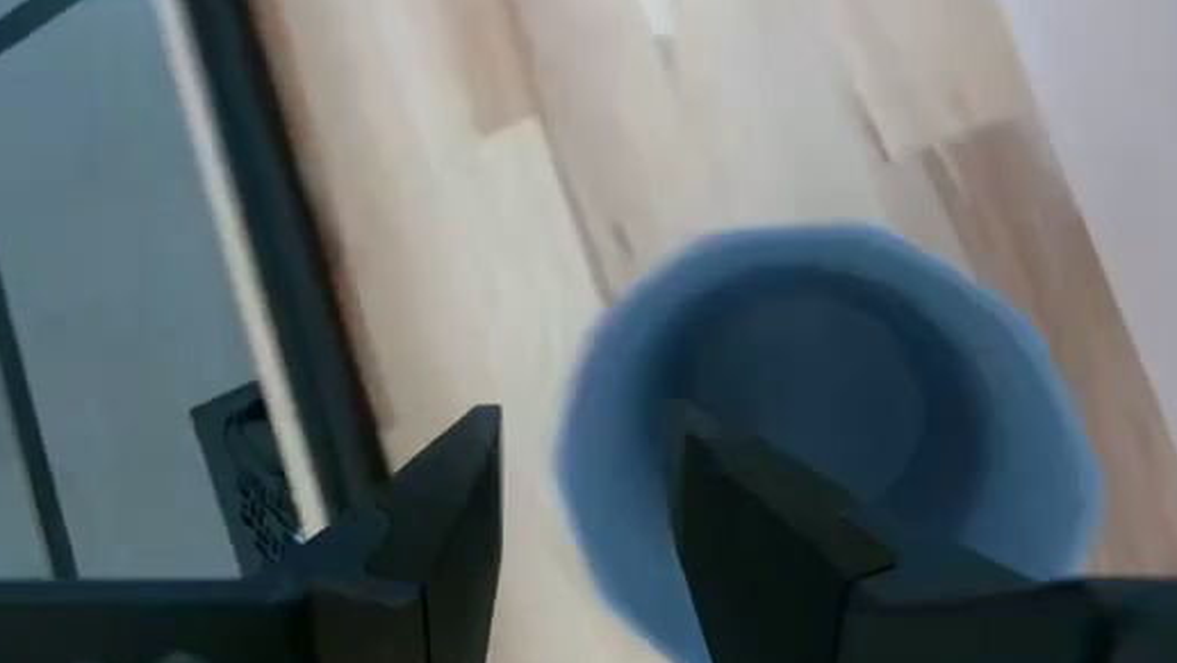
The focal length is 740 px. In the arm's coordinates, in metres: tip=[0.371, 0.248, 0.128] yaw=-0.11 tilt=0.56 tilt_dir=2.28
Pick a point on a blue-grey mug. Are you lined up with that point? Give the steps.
Blue-grey mug: at (804, 329)
Where the gripper would land: (722, 378)
Offset right in the image ≈ 0.024 m
Offset up in the image ≈ 0.015 m
Image right, in the arm's axes = (cos(yaw), sin(yaw)) = (cos(-0.11), sin(-0.11)) = (0.994, -0.110)
Image up, in the arm's axes = (-sin(yaw), cos(yaw)) = (0.110, 0.994)
Move = offset right × image right + offset up × image up = 0.024 × (0.994, -0.110) + 0.015 × (0.110, 0.994) = (0.026, 0.012) m
New position = tip + move = (0.371, 0.248) + (0.026, 0.012) = (0.397, 0.260) m
Distance to move = √(0.026² + 0.012²) = 0.029 m
Lined up (within 0.02 m)? 0.029 ≥ 0.02, so no
